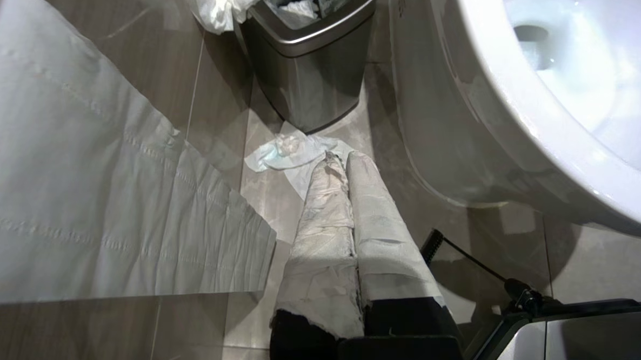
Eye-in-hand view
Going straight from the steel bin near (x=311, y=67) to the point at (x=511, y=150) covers 12.7 in.
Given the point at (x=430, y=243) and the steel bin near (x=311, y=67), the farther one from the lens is the point at (x=430, y=243).
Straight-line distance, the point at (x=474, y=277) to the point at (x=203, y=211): 22.0 in.
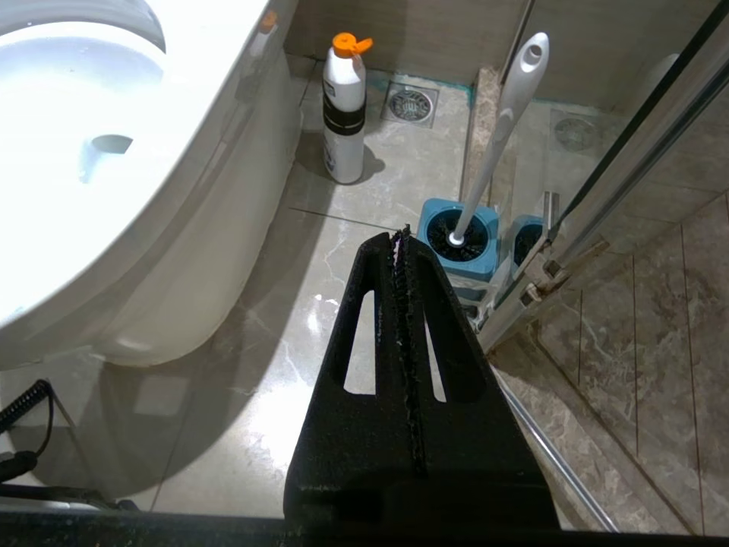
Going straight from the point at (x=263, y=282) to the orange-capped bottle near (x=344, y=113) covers 10.6 in.
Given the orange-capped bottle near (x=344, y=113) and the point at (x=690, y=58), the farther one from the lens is the orange-capped bottle near (x=344, y=113).
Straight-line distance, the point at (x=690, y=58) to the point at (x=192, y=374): 25.3 in.
